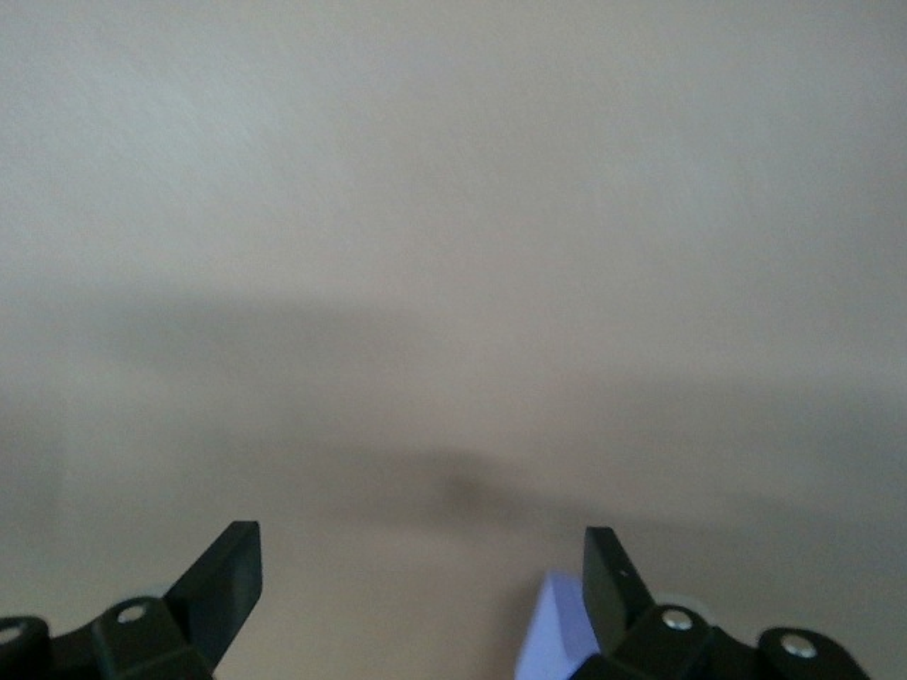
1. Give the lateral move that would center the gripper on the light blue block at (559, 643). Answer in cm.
5.5 cm to the right
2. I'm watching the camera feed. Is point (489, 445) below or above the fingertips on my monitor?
above
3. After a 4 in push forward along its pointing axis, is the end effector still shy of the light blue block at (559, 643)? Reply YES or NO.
NO
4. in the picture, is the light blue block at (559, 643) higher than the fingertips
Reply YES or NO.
NO
